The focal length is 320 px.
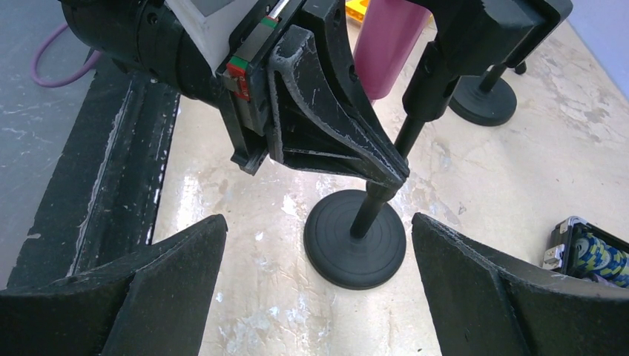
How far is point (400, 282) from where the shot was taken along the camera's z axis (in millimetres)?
332

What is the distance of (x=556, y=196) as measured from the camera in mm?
411

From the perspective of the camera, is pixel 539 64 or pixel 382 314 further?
pixel 539 64

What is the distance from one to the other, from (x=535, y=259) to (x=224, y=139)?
1.284 ft

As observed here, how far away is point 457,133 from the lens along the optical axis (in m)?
0.447

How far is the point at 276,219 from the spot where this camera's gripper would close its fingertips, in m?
0.211

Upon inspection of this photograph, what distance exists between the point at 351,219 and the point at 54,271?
0.943 ft

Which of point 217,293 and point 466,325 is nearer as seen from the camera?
point 466,325

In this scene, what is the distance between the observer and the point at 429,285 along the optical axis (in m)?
0.133

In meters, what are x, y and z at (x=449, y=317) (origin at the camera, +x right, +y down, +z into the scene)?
(0.046, 0.048, 0.114)

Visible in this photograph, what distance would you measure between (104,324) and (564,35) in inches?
31.82

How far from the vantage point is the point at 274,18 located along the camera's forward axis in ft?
0.438

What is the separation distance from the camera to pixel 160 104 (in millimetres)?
412

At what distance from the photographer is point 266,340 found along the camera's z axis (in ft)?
0.958

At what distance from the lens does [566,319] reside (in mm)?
64

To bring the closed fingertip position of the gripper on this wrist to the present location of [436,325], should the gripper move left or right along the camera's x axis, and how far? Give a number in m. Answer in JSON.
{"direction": "right", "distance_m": 0.048}

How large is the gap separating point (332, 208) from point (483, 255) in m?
0.260

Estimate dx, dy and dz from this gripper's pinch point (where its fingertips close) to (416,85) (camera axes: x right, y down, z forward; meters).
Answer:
(0.050, -0.074, 0.012)

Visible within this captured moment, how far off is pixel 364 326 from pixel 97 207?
298 millimetres

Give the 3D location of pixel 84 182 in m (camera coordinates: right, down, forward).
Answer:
(-0.253, 0.000, 0.342)

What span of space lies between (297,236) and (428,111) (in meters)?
0.217

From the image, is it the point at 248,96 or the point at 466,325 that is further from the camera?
the point at 248,96

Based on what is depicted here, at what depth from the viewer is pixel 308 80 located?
0.455 feet

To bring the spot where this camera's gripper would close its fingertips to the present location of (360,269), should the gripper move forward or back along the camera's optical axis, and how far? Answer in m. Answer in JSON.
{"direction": "forward", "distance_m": 0.173}

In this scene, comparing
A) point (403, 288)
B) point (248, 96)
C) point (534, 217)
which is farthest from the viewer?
point (534, 217)

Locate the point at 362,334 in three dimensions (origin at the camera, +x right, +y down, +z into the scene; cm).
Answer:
(4.0, 14.3, 30.3)

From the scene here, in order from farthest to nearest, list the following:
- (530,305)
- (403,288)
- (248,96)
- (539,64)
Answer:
(539,64) → (403,288) → (248,96) → (530,305)
